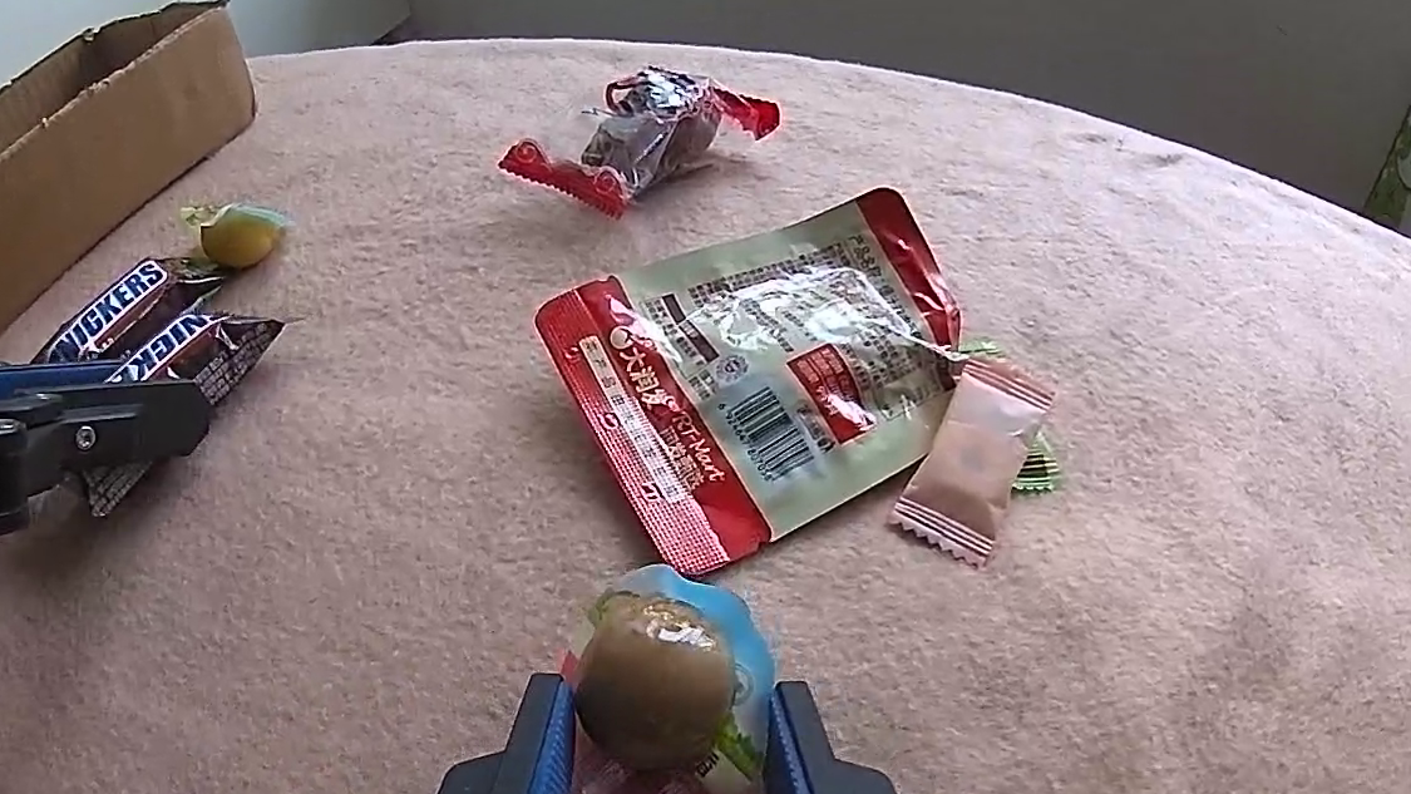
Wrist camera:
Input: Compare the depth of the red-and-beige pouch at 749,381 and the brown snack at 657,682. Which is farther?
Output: The red-and-beige pouch is the farther one.
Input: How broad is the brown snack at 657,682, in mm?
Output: I'd say 24 millimeters.
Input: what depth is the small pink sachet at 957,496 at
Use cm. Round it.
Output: About 15 centimeters from the camera.
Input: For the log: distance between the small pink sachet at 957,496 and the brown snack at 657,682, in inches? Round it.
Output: It's about 3 inches.
